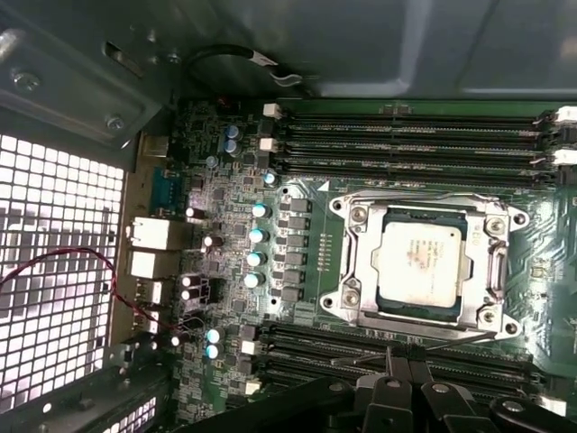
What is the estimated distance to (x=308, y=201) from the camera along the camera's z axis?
20.9cm

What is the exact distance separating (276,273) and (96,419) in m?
0.115

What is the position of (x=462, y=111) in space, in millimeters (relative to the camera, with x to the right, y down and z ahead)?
(95, -60, 190)

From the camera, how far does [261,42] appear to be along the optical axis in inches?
6.55

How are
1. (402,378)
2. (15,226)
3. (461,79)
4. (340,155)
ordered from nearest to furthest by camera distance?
(402,378)
(15,226)
(461,79)
(340,155)

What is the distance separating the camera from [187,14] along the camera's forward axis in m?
0.149

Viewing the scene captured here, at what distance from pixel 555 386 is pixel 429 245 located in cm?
8.3

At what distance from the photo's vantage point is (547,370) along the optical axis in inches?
6.88

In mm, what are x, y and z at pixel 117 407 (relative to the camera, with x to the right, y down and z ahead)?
(-88, 95, 183)

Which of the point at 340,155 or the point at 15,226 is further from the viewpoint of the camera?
the point at 340,155

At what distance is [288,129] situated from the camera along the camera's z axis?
20.8 centimetres

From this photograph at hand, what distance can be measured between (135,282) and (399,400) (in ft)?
0.564

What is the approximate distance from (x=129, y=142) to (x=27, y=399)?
13.3 cm

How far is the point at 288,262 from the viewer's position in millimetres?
204

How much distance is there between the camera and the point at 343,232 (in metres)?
0.201

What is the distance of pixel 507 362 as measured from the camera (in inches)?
6.98

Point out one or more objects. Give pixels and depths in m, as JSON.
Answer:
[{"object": "cpu cover", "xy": [493, 262], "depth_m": 0.178}]

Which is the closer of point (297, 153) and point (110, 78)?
point (110, 78)
